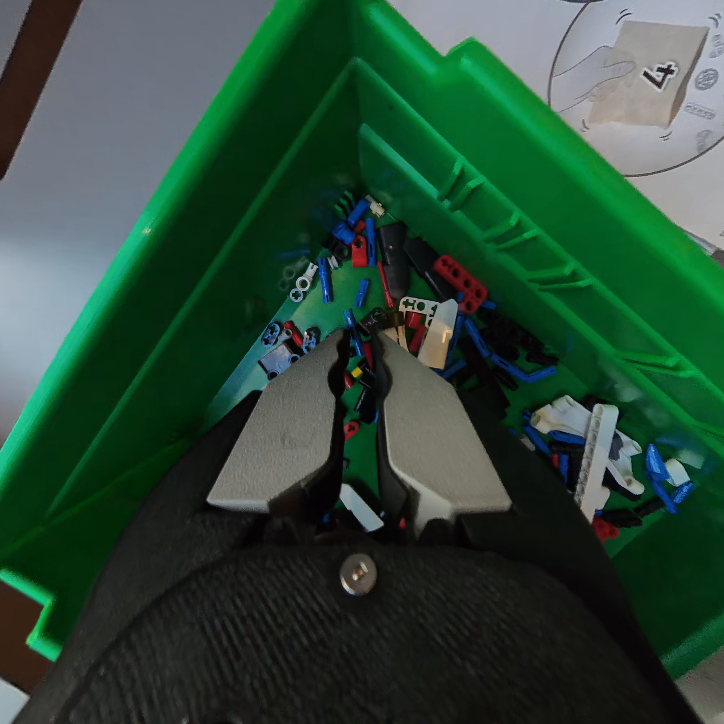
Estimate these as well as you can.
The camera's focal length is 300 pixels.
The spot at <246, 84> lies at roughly 0.066 meters from the camera.
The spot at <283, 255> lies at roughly 0.131 meters from the camera.
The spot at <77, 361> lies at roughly 0.081 meters from the camera.
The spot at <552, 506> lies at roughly 0.064 meters from the camera.
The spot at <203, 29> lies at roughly 0.151 meters from the camera.
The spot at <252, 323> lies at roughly 0.157 meters from the camera.
